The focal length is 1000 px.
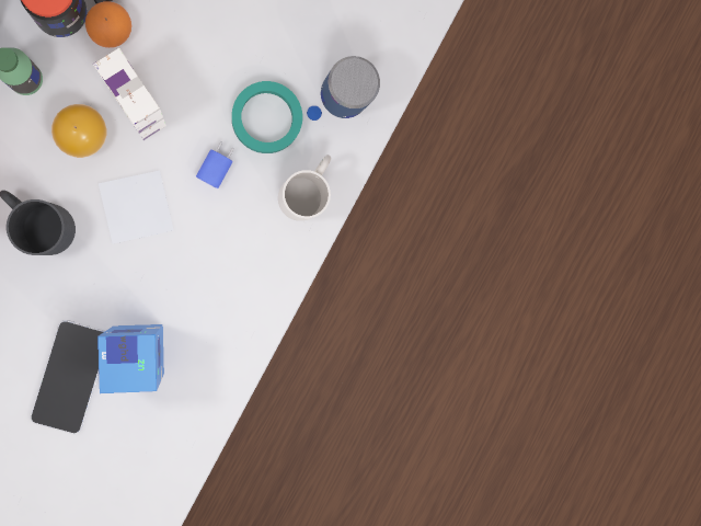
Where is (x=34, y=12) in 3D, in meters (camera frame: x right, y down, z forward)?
(-0.419, -0.332, 1.333)

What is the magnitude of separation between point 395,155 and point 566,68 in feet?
1.592

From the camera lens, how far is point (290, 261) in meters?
1.508

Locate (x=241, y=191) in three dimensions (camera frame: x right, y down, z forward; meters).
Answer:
(-0.162, -0.107, 1.497)

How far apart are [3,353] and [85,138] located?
33.6cm

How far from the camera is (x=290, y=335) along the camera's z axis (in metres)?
2.413

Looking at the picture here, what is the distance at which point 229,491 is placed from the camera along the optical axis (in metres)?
2.396

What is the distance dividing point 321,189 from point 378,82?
178 mm

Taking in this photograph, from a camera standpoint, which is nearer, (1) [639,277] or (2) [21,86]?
(2) [21,86]

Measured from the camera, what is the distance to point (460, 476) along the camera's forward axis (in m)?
2.471

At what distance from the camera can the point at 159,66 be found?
4.855 feet

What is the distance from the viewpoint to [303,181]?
1506 mm

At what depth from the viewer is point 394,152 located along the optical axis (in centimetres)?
244.3

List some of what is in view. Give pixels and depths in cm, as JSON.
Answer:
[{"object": "bottle", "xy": [19, 71], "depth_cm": 133.7}, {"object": "charger", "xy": [215, 167], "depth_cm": 146.6}, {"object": "phone", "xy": [68, 378], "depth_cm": 145.7}]

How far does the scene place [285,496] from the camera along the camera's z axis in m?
2.414

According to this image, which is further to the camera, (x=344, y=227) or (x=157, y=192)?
(x=344, y=227)

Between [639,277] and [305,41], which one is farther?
[639,277]

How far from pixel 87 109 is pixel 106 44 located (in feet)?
0.325
